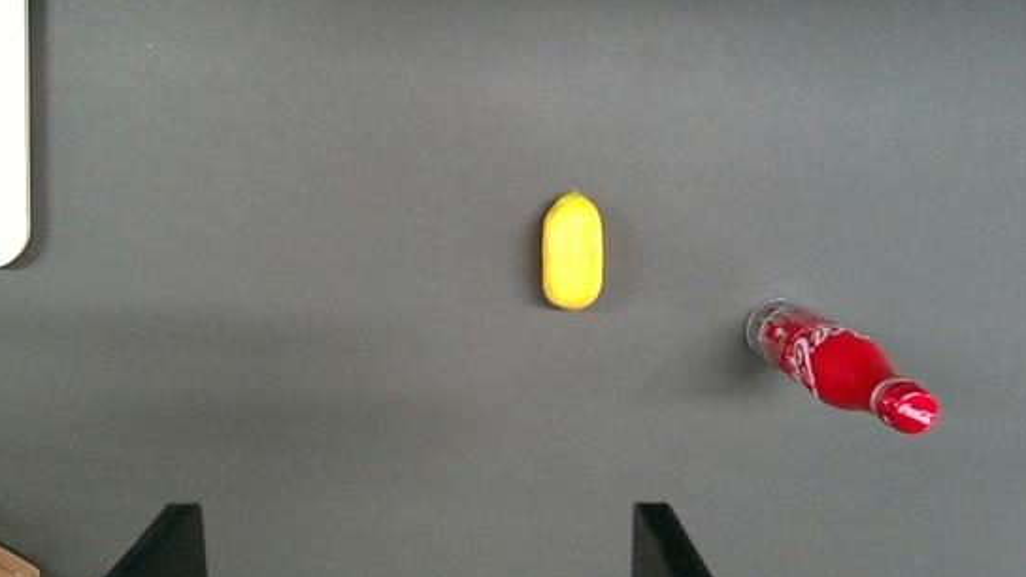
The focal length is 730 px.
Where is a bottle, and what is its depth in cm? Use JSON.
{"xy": [838, 362], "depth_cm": 46.1}
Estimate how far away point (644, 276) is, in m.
0.576
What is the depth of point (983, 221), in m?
0.572
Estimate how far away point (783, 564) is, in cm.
61.9
